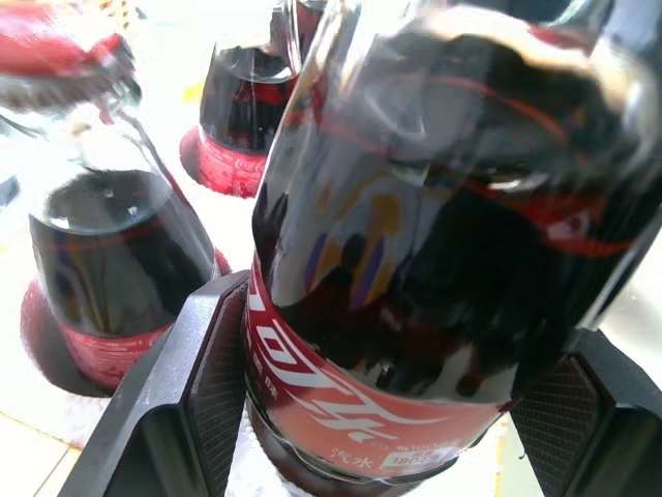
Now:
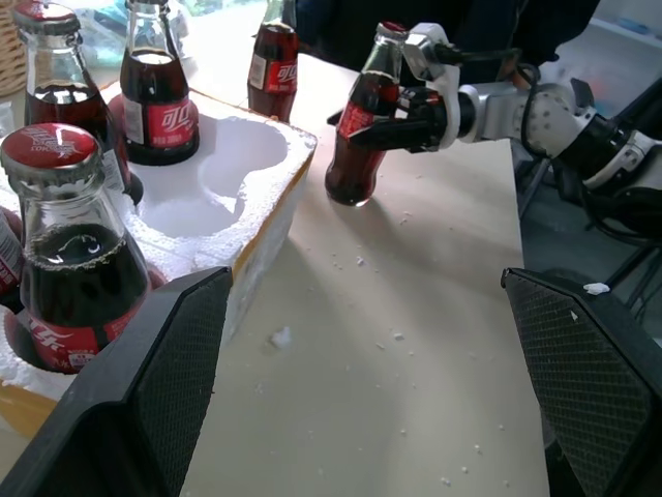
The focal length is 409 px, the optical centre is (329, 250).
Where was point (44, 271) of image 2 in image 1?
moved
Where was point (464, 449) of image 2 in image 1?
out of view
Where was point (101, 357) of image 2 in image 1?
on the gripper
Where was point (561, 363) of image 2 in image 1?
on the gripper
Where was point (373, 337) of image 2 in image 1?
hidden
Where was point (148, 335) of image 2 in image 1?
on the gripper
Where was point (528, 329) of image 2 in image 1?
on the gripper
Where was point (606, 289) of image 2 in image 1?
on the gripper
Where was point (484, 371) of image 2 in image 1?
out of view
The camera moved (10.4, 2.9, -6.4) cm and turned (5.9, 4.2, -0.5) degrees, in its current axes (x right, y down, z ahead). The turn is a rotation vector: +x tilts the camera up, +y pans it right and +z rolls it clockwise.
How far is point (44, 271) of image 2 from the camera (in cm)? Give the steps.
Same point in image 1: it moved, so can't triangulate
Estimated depth ≈ 14.1 cm
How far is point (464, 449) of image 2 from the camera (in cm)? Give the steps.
Same point in image 1: out of view, so can't triangulate
Estimated depth ≈ 27.8 cm
